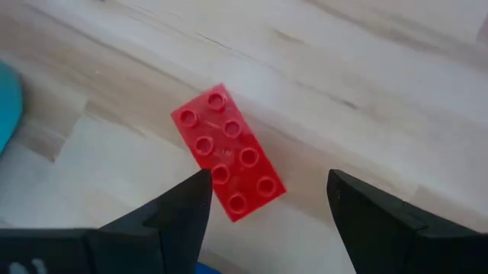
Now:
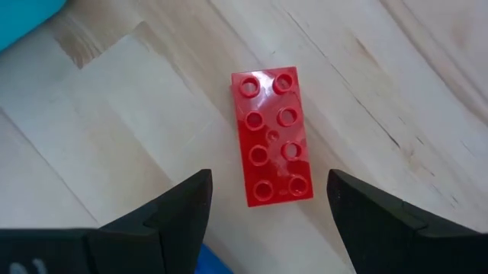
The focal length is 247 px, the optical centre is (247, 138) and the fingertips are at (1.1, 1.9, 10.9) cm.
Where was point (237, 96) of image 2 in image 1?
[183, 130]
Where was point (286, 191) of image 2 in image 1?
[257, 196]
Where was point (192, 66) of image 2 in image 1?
[144, 119]
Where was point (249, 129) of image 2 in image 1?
[202, 154]
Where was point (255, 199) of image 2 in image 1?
[234, 214]
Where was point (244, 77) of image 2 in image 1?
[180, 112]
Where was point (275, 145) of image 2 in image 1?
[232, 158]
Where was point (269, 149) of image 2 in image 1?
[227, 165]
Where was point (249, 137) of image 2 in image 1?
[206, 161]
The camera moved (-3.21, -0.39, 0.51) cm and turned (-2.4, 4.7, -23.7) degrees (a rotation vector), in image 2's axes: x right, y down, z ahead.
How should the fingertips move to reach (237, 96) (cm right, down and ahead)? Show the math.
In image 1: (183, 130)
Lens distortion: small
Without the rotation = (183, 130) rotated by (2.4, -4.7, 23.7) degrees = (172, 90)
Disparity in x = 172 - 237 = -65 px
Pixels from centre = 172 - 247 = -75 px
Depth = (focal length · move right - pixels from centre · move ahead) / disparity = (247 · (-3.21) - (-75) · 0.51) / (-65) = (-792.87 - (-38.25)) / (-65) = -754.62 / (-65) = 11.6 cm
Right of the camera = (x - centre x) · depth / focal length = (237 - 247) · 11.6 / 247 = -0.5 cm
Down from the camera = (y - centre y) · depth / focal length = (96 - 138) · 11.6 / 247 = -2.0 cm
Offset = (right, down, depth) - fingertips = (-0.5, -2.0, 11.6) - (1.1, 1.9, 10.9) = (-1.6, -3.9, 0.7) cm
Would closing now pinch that exact spot? no
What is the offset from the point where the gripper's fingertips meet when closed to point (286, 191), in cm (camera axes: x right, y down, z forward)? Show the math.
In image 1: (257, 196)
Lens distortion: small
Without the rotation = (257, 196) rotated by (2.4, -4.7, 23.7) degrees = (215, 181)
Disparity in x = 215 - 286 = -71 px
Pixels from centre = 215 - 247 = -32 px
Depth = (focal length · move right - pixels from centre · move ahead) / disparity = (247 · (-3.21) - (-32) · 0.51) / (-71) = (-792.87 - (-16.32)) / (-71) = -776.55 / (-71) = 10.9 cm
Right of the camera = (x - centre x) · depth / focal length = (286 - 247) · 10.9 / 247 = 1.7 cm
Down from the camera = (y - centre y) · depth / focal length = (191 - 138) · 10.9 / 247 = 2.3 cm
Offset = (right, down, depth) - fingertips = (1.7, 2.3, 10.9) - (1.1, 1.9, 10.9) = (0.6, 0.4, 0.0) cm
Would closing now pinch that exact spot? yes
